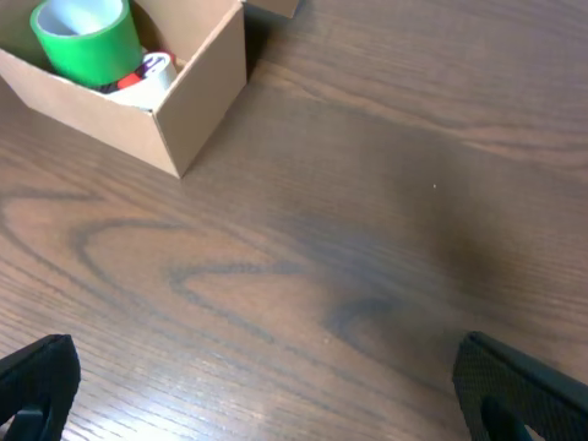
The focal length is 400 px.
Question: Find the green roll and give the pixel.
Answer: column 86, row 39

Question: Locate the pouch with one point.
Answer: The camera can't see the pouch from here.

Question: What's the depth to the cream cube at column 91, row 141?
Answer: No cream cube in view, so I can't say.

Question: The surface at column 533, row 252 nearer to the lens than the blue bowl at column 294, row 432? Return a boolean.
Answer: This photo doesn't show any blue bowl.

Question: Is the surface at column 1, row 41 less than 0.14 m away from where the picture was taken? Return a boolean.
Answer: False

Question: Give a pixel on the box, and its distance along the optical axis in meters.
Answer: column 186, row 104, 0.311 m

